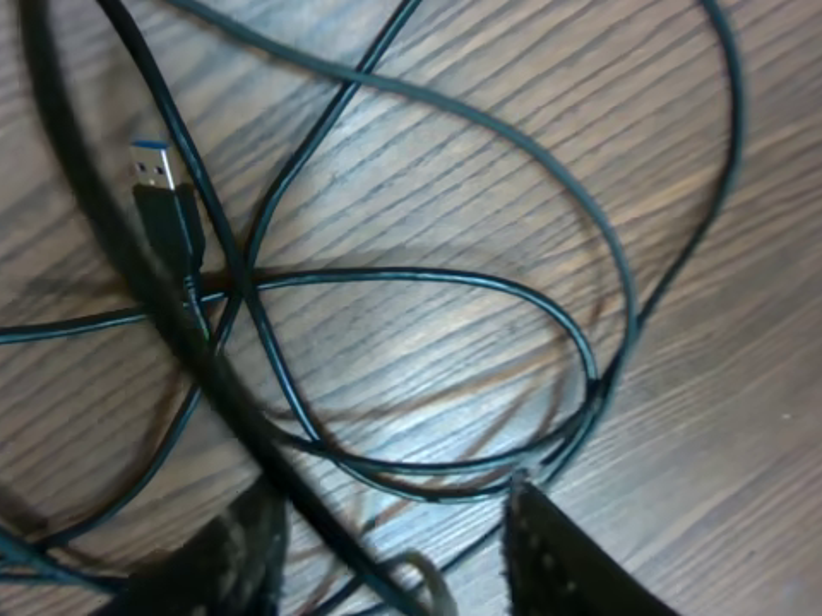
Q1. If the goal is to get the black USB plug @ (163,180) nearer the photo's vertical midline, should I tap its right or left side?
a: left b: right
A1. a

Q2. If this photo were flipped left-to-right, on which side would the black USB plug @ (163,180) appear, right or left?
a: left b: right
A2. b

